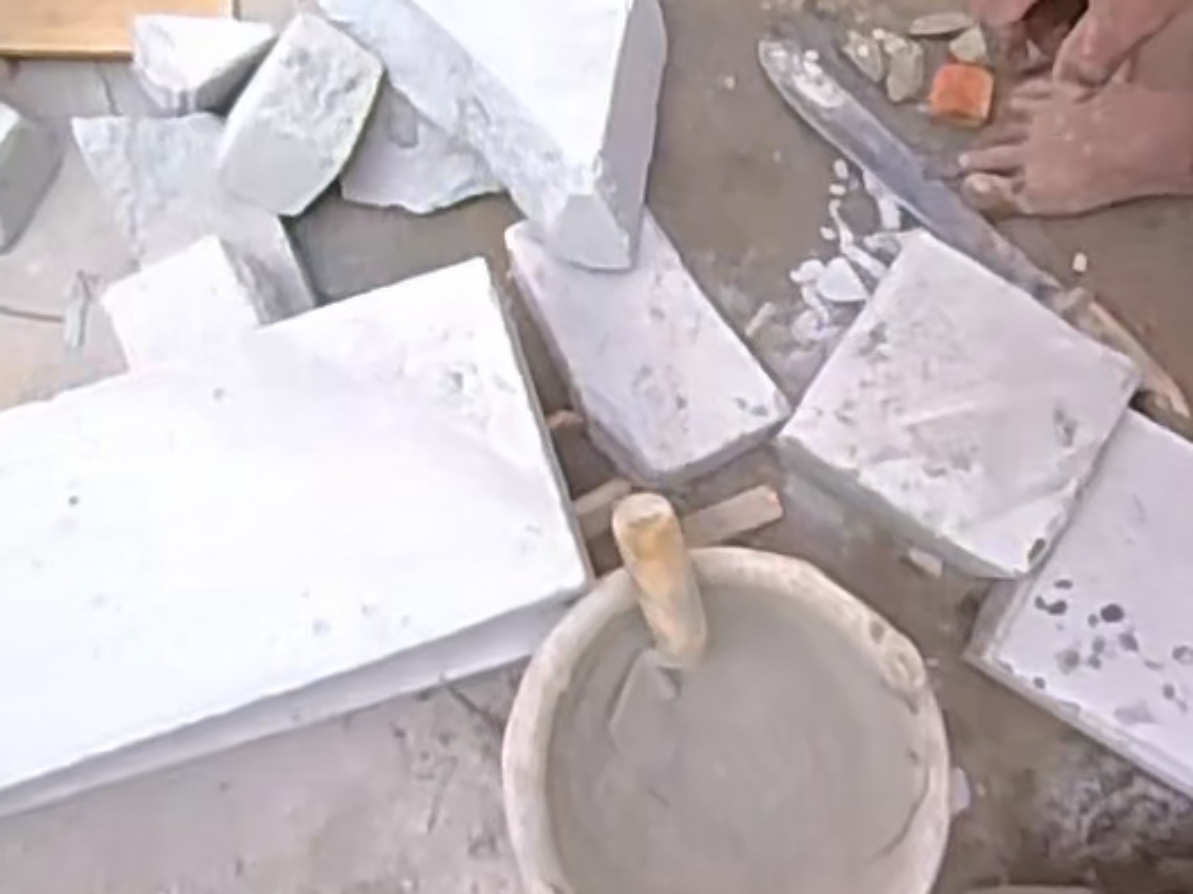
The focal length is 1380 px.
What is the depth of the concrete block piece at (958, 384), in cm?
97.3
